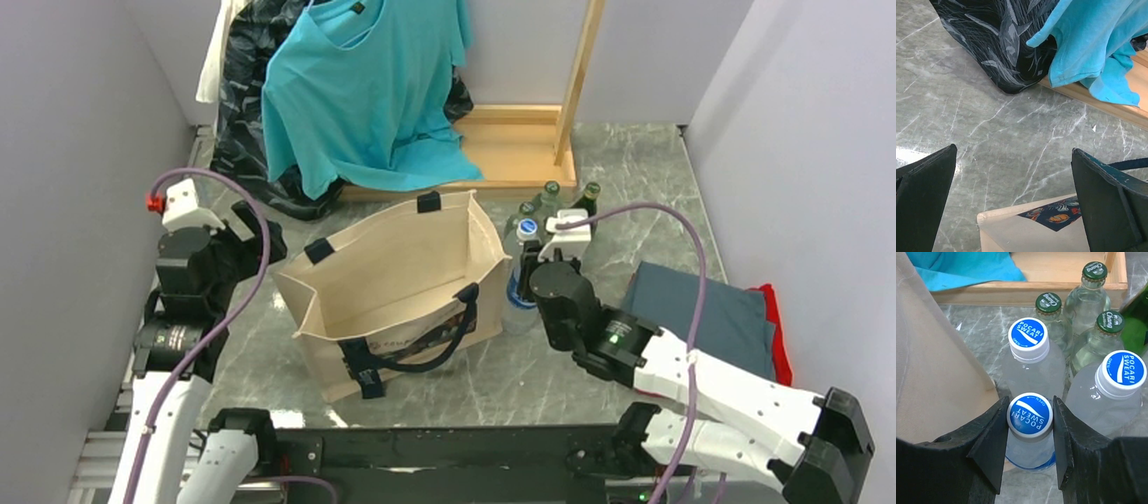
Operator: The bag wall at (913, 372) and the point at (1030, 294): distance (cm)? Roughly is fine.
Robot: 31cm
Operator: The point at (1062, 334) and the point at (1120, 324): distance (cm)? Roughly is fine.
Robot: 7cm
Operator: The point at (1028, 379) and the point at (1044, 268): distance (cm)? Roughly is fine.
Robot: 37cm
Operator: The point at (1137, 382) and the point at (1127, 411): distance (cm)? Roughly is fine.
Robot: 5cm
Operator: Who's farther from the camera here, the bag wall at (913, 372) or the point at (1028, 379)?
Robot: the point at (1028, 379)
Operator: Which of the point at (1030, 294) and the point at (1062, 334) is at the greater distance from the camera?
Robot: the point at (1030, 294)
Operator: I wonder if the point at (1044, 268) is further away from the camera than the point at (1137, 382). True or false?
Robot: true
